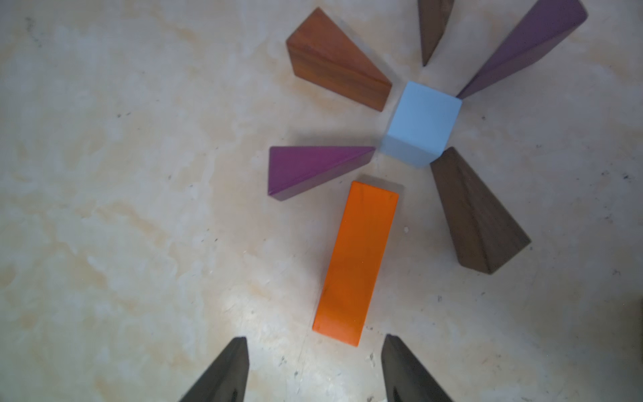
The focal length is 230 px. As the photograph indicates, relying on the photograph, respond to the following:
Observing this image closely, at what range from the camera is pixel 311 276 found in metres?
0.151

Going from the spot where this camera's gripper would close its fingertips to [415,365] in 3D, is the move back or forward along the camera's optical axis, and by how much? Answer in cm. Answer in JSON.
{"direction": "back", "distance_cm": 2.3}

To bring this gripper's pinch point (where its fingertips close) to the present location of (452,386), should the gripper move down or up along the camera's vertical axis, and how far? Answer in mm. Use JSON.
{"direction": "down", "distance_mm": 50}

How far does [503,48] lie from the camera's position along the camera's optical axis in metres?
0.112

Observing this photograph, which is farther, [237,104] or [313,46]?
[237,104]

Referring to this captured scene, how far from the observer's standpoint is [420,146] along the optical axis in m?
0.121

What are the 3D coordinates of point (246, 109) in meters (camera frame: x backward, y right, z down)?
(-0.159, -0.050, -0.069)

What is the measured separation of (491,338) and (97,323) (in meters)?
0.272

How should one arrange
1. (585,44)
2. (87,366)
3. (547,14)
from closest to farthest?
(547,14)
(585,44)
(87,366)

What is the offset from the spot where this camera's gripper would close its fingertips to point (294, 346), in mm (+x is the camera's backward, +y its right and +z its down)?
(-56, -16, 32)

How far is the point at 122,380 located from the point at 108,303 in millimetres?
52

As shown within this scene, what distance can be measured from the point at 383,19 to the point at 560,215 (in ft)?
0.527

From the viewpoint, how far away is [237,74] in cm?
16.1

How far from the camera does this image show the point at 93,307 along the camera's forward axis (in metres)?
0.167

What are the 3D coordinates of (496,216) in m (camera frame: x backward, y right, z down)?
(-0.116, 0.093, 0.001)

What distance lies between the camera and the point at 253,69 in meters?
0.160

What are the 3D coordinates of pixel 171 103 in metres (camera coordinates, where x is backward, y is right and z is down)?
(-0.165, -0.107, -0.075)

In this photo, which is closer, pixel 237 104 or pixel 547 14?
pixel 547 14

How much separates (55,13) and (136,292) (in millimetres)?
213

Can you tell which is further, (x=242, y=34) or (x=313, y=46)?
(x=242, y=34)

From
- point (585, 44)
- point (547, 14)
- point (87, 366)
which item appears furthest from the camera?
point (87, 366)

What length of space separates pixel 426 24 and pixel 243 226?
168mm

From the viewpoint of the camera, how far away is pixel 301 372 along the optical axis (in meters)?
0.149

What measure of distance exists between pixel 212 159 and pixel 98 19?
0.139m

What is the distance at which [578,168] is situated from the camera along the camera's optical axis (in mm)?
136

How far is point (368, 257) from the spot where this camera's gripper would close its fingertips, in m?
0.055

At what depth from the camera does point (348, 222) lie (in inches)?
5.30
